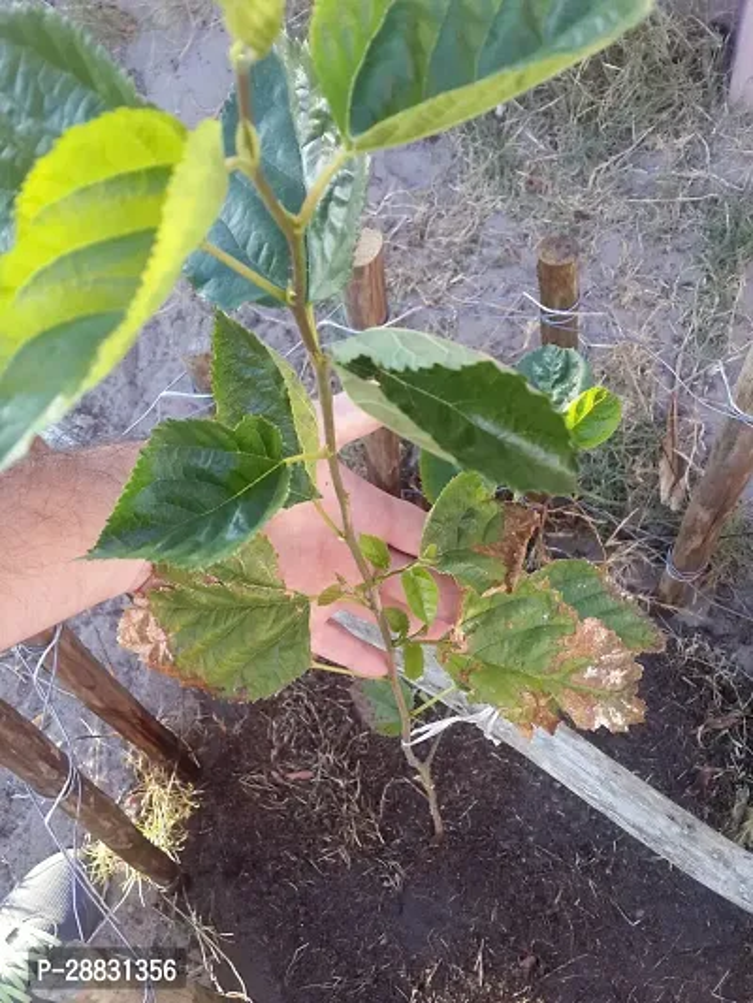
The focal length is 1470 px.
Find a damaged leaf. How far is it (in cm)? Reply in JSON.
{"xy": [543, 661], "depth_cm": 103.2}
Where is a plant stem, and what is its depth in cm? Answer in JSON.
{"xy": [326, 401], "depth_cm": 80.1}
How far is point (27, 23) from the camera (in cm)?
70.0
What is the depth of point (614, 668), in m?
1.059
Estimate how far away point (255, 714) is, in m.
1.547
